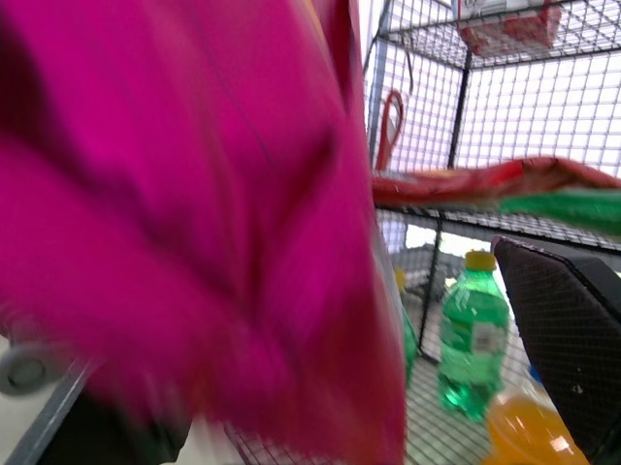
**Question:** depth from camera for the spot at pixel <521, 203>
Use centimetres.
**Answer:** Roughly 18.7cm.

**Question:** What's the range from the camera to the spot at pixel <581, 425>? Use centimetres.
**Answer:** Roughly 6.5cm.

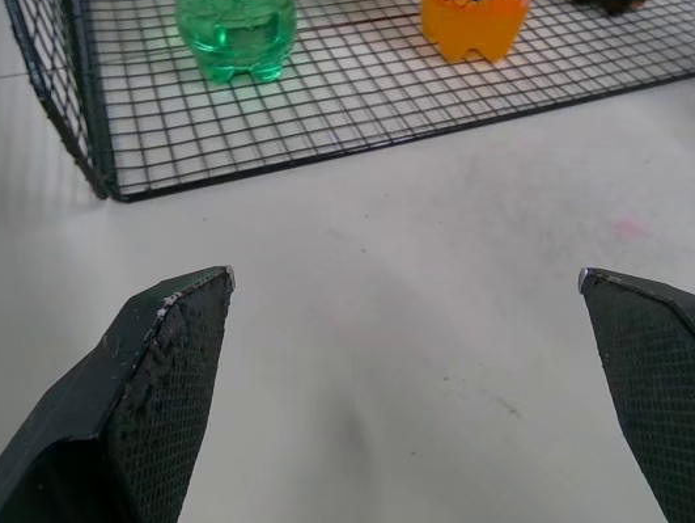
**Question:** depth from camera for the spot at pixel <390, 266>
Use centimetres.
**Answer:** Roughly 19.6cm.

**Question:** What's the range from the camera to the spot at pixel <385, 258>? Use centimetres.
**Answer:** Roughly 19.9cm.

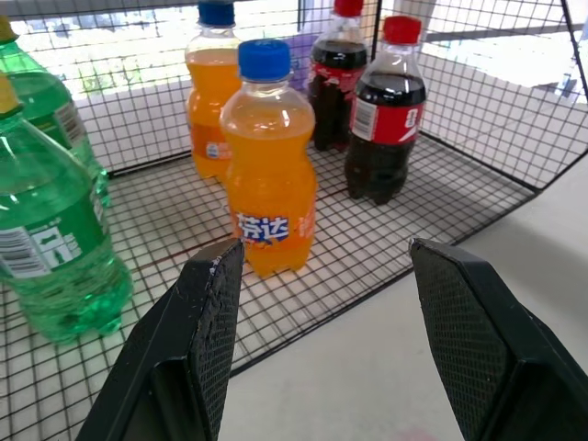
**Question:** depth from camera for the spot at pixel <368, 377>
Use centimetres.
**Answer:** Roughly 21.3cm.

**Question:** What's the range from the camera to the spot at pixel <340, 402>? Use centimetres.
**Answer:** Roughly 20.1cm.

